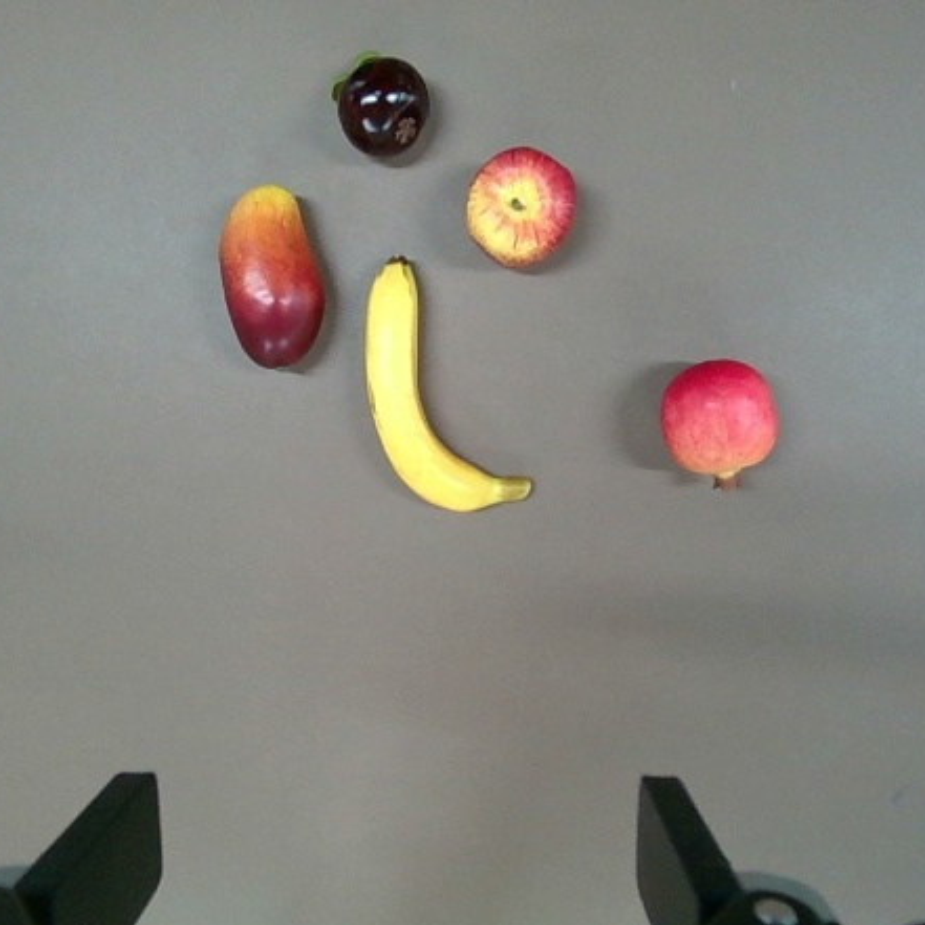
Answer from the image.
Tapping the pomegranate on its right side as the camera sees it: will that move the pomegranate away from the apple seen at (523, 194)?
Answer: no
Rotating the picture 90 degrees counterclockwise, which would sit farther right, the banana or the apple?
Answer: the banana
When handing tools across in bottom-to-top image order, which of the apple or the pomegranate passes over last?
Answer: the apple
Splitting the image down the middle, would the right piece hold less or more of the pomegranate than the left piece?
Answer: more
